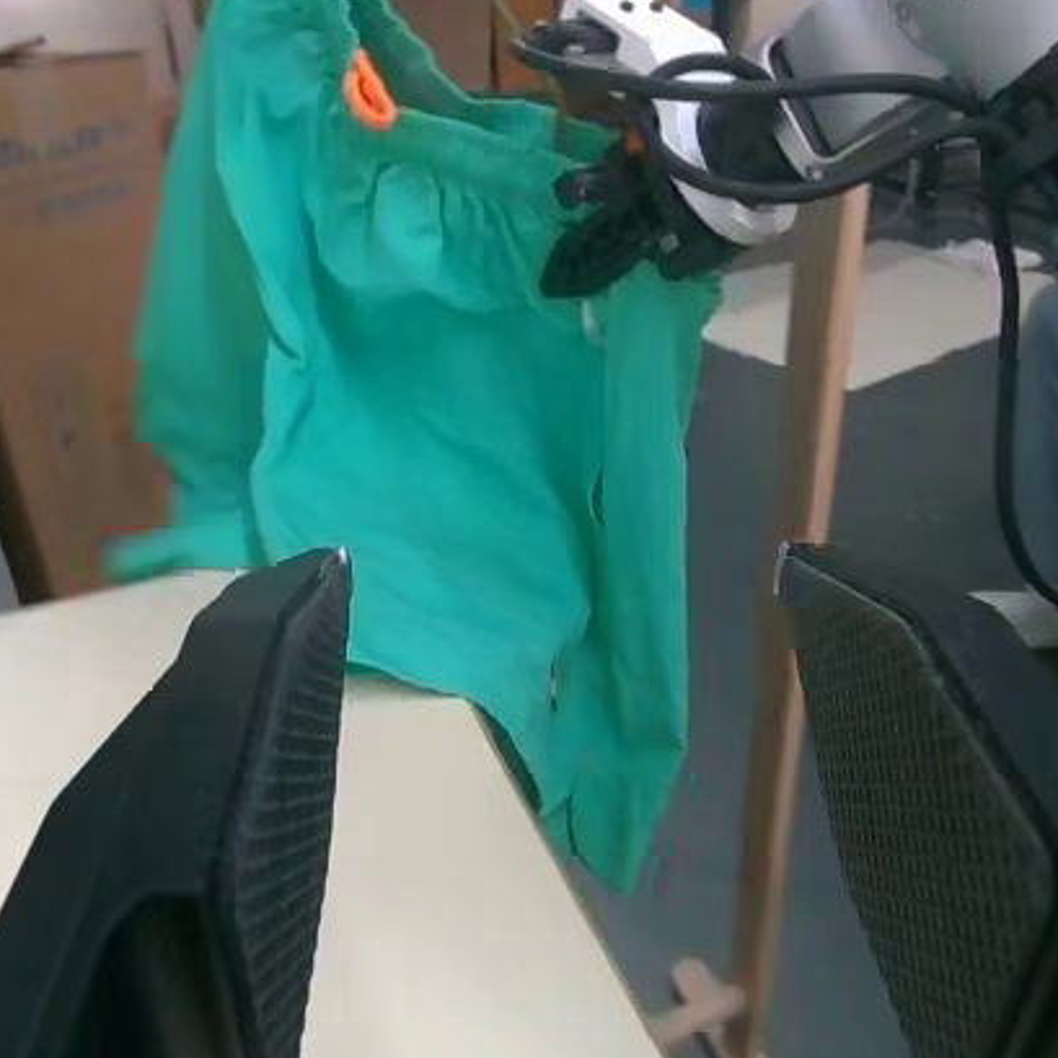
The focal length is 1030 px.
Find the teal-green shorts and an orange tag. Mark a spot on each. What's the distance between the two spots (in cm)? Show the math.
Teal-green shorts: pixel (435, 435), depth: about 50.0 cm
Orange tag: pixel (360, 94), depth: about 43.6 cm
Offset across the image: about 14.6 cm
Depth offset = 50.0 - 43.6 = 6.4 cm
Total distance = sqrt(offset across the image^2 + depth offset^2) = sqrt(14.6^2 + 6.4^2) = 15.9 cm
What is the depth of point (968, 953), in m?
0.068
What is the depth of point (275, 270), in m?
0.455
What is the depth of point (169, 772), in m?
0.067
